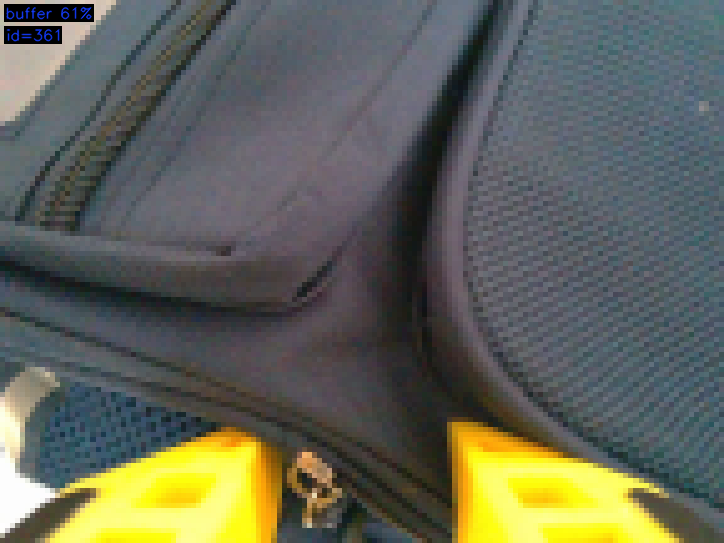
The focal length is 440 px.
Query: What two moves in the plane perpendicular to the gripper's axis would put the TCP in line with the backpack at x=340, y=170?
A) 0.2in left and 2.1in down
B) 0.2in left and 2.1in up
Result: B
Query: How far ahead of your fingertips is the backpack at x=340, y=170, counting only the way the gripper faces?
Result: 0.6in.
